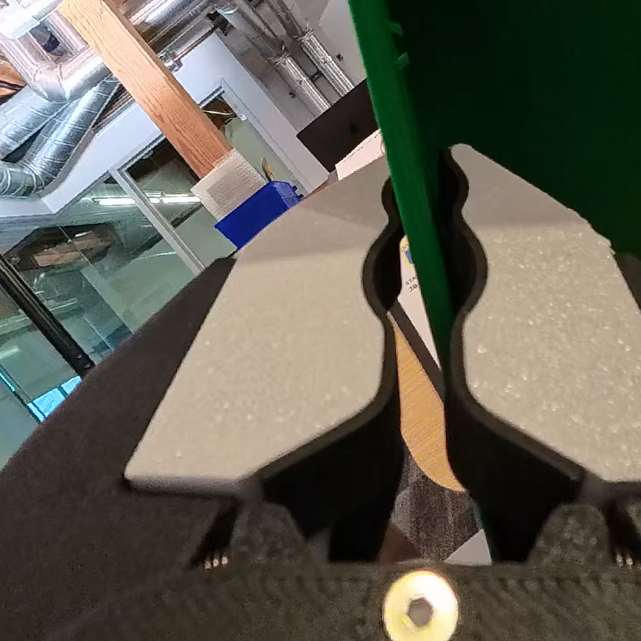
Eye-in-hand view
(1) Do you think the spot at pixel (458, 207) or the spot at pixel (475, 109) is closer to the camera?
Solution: The spot at pixel (458, 207) is the nearer one.
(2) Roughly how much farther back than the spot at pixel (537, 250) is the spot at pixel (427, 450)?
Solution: That's about 335 millimetres.
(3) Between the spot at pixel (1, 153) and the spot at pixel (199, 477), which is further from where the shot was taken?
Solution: The spot at pixel (1, 153) sits farther back.
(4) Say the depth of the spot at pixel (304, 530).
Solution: Maybe 78 millimetres.
